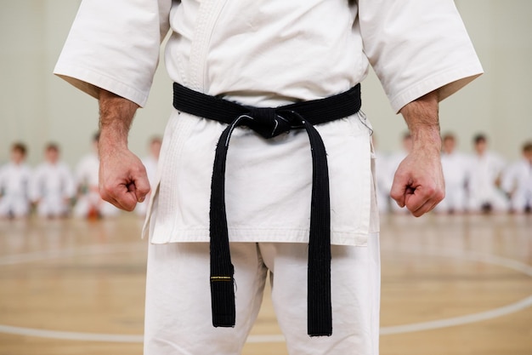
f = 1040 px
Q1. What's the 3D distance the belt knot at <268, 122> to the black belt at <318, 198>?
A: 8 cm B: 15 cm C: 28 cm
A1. B

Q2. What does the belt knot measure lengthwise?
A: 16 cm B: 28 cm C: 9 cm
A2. C

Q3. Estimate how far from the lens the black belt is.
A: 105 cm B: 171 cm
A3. B

